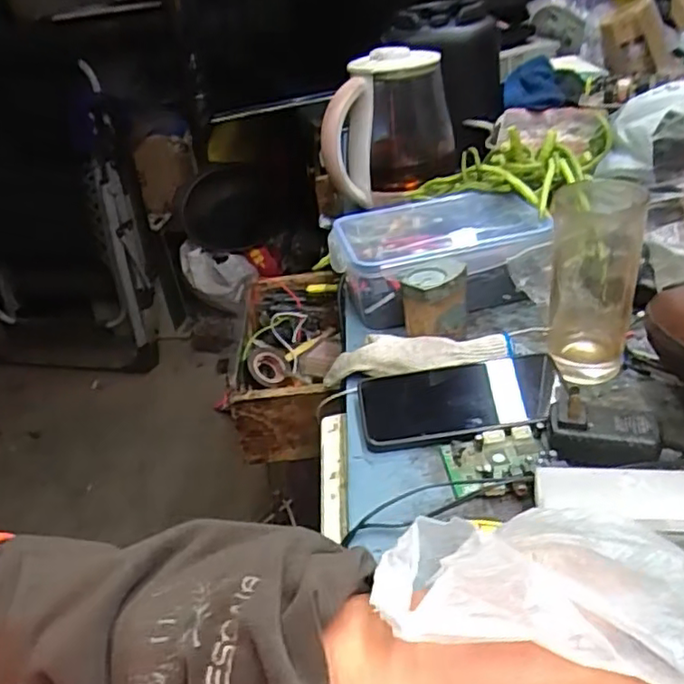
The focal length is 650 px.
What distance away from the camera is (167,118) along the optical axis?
7.707 ft

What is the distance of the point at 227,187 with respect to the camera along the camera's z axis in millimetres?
2468

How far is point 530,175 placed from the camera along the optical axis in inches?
26.48

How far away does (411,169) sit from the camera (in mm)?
867

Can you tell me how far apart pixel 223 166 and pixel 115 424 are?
3.255 ft

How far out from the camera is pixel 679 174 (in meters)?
0.610

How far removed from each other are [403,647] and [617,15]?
1128 millimetres

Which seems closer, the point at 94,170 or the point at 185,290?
the point at 94,170

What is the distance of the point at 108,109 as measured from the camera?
1830mm

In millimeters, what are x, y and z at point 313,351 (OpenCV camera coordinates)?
(-36, 12, 824)

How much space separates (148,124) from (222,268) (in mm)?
732

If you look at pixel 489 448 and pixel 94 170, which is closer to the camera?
pixel 489 448

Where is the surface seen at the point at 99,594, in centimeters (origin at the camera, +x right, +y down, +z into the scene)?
(-10.0, 10.5, 26.8)

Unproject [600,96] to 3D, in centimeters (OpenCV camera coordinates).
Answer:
(37.3, -35.5, 93.5)

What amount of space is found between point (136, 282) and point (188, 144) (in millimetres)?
506

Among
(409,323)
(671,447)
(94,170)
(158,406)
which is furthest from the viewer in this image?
(158,406)

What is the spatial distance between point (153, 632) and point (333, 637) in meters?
0.068

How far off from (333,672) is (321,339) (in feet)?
2.059

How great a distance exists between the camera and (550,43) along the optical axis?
3.908 feet

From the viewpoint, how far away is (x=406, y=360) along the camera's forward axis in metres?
0.558

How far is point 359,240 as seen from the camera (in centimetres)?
72.3

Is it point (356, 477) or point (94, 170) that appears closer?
point (356, 477)

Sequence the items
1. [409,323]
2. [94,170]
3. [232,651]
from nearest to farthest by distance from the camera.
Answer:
[232,651], [409,323], [94,170]
